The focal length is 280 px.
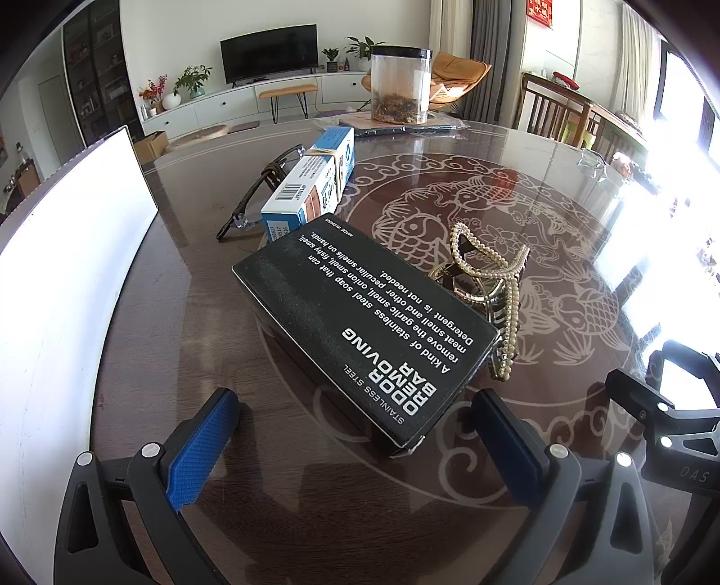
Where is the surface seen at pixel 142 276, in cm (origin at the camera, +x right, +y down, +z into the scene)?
(-15.8, -2.7, 16.4)

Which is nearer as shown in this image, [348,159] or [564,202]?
[348,159]

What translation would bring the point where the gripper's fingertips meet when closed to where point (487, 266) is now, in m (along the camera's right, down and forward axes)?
(0.088, -0.064, 0.033)

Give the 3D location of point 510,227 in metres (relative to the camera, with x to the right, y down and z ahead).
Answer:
(0.128, -0.068, 0.191)

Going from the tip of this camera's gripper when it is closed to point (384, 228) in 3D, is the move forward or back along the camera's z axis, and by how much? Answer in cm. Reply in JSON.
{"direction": "forward", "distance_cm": 5.4}

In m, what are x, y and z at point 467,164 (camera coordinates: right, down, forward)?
(0.130, -0.168, 0.262)

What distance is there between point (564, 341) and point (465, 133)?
0.36 meters

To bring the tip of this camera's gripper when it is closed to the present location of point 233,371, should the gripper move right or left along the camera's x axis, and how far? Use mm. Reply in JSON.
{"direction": "left", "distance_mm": 58}

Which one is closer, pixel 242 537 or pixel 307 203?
pixel 242 537

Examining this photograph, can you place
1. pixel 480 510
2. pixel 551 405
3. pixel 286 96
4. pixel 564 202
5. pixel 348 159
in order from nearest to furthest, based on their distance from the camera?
pixel 480 510 < pixel 551 405 < pixel 348 159 < pixel 564 202 < pixel 286 96

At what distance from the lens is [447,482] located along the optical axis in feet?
0.31

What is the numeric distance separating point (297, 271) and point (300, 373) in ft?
0.15

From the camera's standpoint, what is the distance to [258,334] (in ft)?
0.45

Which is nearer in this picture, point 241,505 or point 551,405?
point 241,505

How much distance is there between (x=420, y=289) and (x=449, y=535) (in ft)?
0.34

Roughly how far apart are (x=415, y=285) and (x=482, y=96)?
8.961ft

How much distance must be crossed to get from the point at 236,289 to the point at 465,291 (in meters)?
0.13

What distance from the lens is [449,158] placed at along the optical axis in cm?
26.8

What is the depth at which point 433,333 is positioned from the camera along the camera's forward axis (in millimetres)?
95

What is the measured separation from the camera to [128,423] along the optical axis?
0.10 meters

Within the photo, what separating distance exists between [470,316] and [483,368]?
0.04 m

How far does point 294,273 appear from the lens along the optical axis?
0.11m

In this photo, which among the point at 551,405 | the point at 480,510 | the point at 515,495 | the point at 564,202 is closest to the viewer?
the point at 515,495

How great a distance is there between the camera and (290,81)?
1768 mm

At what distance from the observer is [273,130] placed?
1.111 feet

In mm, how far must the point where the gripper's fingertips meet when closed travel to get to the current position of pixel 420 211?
141

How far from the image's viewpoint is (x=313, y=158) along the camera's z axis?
165mm
